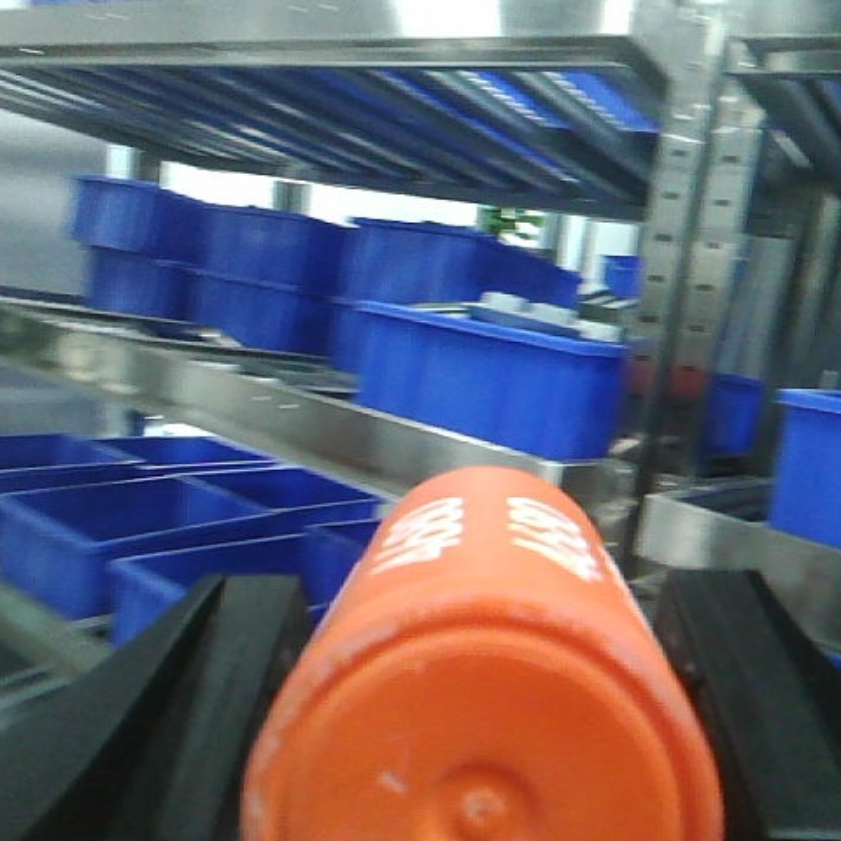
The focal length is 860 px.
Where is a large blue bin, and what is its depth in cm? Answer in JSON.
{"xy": [519, 389], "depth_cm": 112.5}
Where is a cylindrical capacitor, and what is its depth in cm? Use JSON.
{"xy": [484, 692], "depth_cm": 8.5}
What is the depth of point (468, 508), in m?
0.133
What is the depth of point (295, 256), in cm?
199.5
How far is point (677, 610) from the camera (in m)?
0.109
